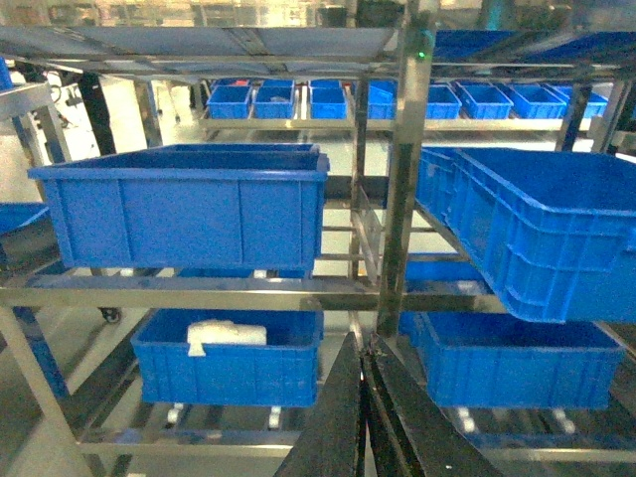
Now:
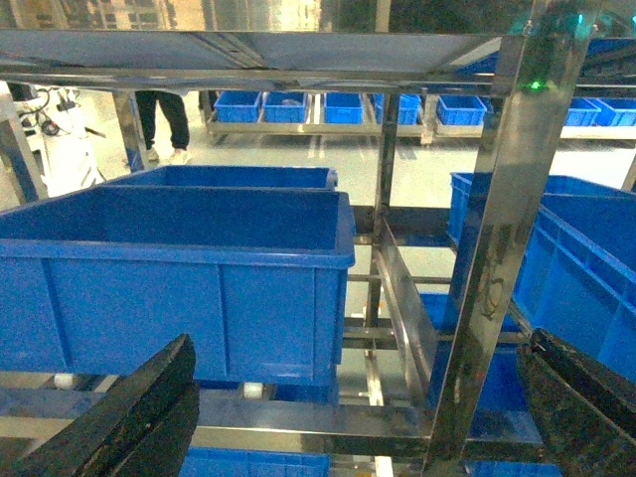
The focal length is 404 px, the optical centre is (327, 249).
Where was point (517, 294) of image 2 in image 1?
[452, 221]
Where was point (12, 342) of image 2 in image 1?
[92, 243]
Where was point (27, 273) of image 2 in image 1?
[108, 191]
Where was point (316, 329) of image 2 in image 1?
[303, 226]
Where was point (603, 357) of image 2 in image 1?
[489, 235]
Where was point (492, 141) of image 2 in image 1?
[396, 85]
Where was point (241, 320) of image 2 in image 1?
[253, 221]
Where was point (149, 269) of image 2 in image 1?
[191, 185]
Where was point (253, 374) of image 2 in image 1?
[261, 262]
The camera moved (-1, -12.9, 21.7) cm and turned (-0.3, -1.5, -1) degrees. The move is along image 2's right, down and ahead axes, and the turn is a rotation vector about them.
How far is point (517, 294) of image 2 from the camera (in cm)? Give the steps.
In image 1: (452, 221)
Lens distortion: small
Corrected for the turn = (452, 221) rotated by (0.3, 1.5, 1) degrees = (464, 221)
Shift in y = 221 - 294 = -73 px
Pixels from centre = 221 - 249 = -28 px
Depth = (focal length · move down - pixels from centre · move ahead) / shift = (404 · (-12.9) - (-28) · 21.7) / (-73) = (-5211.6 - (-607.6)) / (-73) = -4604 / (-73) = 63.1 cm
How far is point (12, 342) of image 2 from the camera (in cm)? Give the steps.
In image 1: (92, 243)
Lens distortion: small
Corrected for the turn = (92, 243) rotated by (0.3, 1.5, 1) degrees = (106, 237)
Shift in y = 237 - 342 = -105 px
Pixels from centre = 237 - 249 = -12 px
Depth = (focal length · move down - pixels from centre · move ahead) / shift = (404 · (-12.9) - (-12) · 21.7) / (-105) = (-5211.6 - (-260.4)) / (-105) = -4951.2 / (-105) = 47.2 cm
